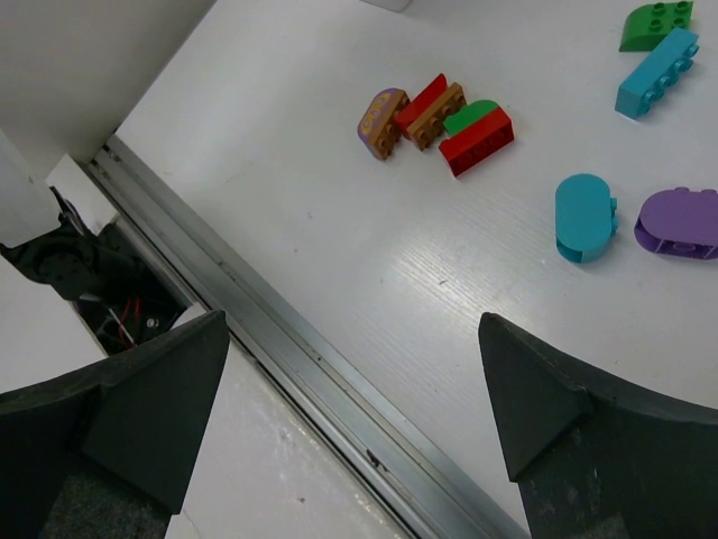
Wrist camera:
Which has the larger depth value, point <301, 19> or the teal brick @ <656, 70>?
Point <301, 19>.
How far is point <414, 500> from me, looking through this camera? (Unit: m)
Approximately 0.352 meters.
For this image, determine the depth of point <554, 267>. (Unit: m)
Approximately 0.355 meters.
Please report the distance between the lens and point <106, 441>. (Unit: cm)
Approximately 8.2 centimeters.
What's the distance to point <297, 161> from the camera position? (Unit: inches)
Approximately 19.6 inches.
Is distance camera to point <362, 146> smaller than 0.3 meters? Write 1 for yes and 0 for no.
0
